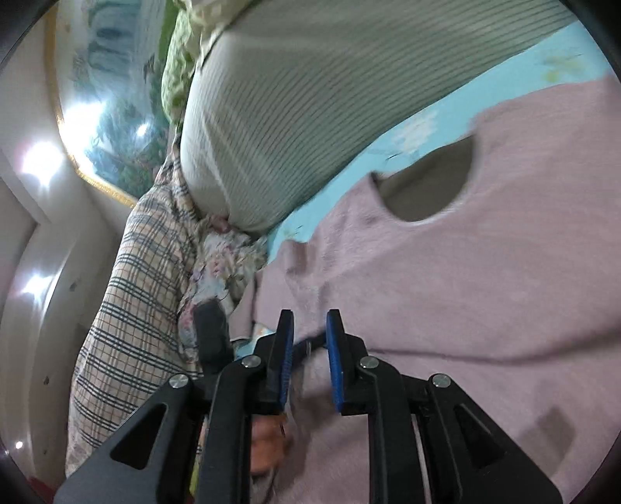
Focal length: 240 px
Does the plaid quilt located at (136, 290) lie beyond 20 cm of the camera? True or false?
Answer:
True
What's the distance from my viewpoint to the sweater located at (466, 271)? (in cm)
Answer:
16.1
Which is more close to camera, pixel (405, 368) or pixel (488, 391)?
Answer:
pixel (488, 391)
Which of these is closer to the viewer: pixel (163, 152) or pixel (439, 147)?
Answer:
pixel (439, 147)
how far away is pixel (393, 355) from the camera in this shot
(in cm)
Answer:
19.6
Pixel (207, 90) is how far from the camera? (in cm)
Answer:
32.9
